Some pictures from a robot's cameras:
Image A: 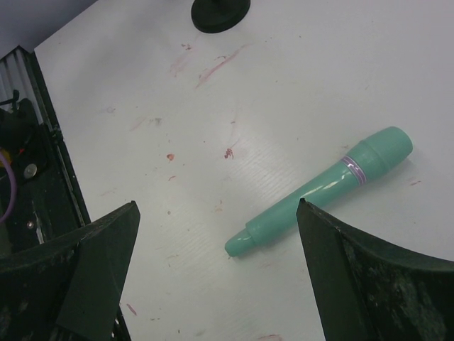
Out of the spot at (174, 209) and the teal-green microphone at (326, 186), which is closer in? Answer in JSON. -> {"estimate": "teal-green microphone at (326, 186)"}
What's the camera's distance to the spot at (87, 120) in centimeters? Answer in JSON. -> {"estimate_cm": 50.7}
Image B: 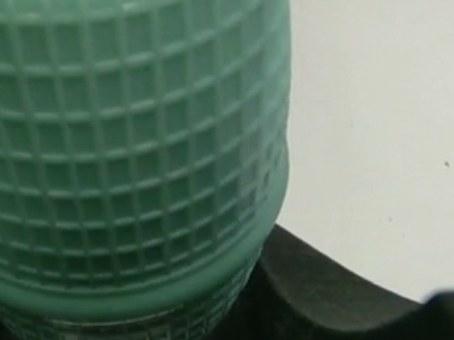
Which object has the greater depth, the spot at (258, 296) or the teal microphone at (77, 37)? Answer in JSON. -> {"estimate": "spot at (258, 296)"}
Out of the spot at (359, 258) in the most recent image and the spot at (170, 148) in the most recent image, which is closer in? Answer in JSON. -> {"estimate": "spot at (170, 148) in the most recent image"}
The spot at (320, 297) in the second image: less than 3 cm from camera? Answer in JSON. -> {"estimate": false}
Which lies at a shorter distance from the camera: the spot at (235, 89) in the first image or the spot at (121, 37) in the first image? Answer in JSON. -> {"estimate": "spot at (235, 89) in the first image"}
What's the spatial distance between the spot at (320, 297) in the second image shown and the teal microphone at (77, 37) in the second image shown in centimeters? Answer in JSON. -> {"estimate_cm": 4.4}
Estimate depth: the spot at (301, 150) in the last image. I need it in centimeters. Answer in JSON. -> {"estimate_cm": 52.0}
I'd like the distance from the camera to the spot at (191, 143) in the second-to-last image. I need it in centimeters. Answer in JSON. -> {"estimate_cm": 42.0}
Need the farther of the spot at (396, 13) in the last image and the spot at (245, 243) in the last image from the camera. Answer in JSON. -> {"estimate": "spot at (396, 13) in the last image"}
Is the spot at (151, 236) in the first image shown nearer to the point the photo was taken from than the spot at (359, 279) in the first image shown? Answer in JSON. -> {"estimate": false}
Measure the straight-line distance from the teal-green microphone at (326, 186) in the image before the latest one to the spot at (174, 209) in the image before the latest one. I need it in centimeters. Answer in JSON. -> {"estimate_cm": 20.6}
